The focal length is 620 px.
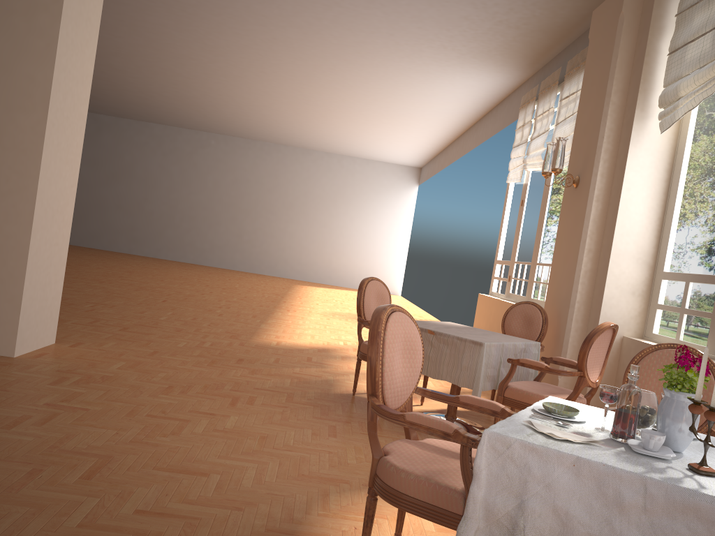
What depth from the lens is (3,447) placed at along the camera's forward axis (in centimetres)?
275

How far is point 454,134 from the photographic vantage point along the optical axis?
13547mm

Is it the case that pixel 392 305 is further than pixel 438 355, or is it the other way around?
pixel 438 355

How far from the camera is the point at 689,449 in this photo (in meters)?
1.83

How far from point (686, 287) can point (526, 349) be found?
1.15 m

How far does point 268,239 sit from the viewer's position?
18929 mm

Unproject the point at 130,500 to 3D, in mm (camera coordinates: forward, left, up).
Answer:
(2431, 890, -885)

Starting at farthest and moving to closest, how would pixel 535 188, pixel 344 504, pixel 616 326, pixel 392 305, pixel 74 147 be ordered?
1. pixel 535 188
2. pixel 74 147
3. pixel 616 326
4. pixel 344 504
5. pixel 392 305

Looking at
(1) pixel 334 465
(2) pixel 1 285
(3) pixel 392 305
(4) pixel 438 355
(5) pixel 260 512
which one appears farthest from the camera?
(2) pixel 1 285

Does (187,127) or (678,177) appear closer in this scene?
(678,177)

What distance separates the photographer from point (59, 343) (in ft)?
16.5

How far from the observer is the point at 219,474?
2.84 m

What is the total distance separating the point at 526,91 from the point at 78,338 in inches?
272

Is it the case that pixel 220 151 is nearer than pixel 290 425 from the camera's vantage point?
No

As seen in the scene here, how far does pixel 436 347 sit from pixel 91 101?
1557cm

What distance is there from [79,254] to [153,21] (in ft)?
26.2

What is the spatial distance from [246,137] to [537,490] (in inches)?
709

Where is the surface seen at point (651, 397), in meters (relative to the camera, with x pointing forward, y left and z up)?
(1.86, -0.88, -0.37)

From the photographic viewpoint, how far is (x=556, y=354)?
16.1 ft

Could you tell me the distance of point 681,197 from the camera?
441 cm

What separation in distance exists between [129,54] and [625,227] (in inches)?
380

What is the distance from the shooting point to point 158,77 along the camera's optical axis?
1257 cm

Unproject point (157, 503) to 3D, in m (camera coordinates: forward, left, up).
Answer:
(2.44, 0.79, -0.90)
